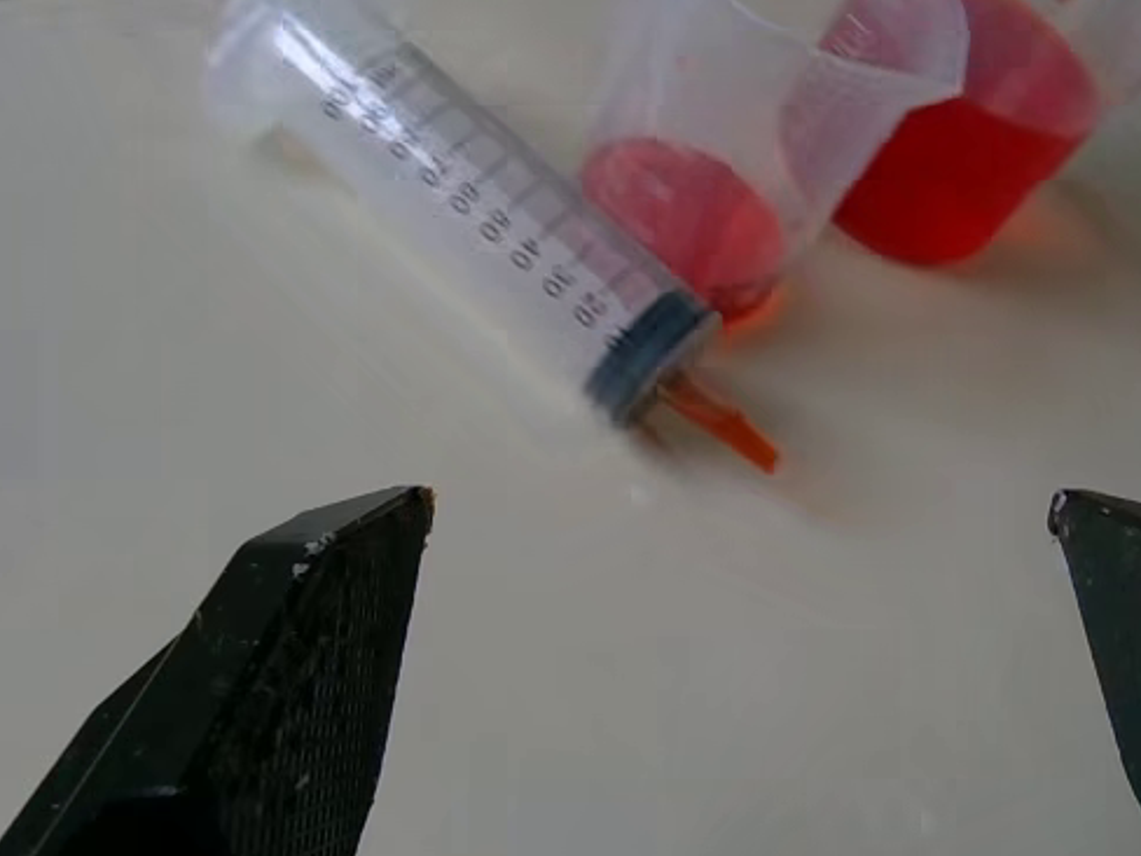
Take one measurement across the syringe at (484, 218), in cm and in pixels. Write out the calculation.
Real size ≈ 17.8 cm
Endpoints: (227, 0), (774, 464)
Size in pixels = sqrt((774 - 227)^2 + (464 - 0)^2) = 717 px
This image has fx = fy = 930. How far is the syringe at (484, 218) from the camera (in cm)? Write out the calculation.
Distance from the camera = focal length * real size / size in pixels = 930 * 17.8 / 717 = 23.1 cm
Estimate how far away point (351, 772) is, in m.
0.078
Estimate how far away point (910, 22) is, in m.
0.257
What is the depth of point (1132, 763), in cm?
8.5
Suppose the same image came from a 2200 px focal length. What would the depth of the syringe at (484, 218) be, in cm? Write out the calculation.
Distance from the camera = focal length * real size / size in pixels = 2200 * 17.8 / 717 = 54.6 cm
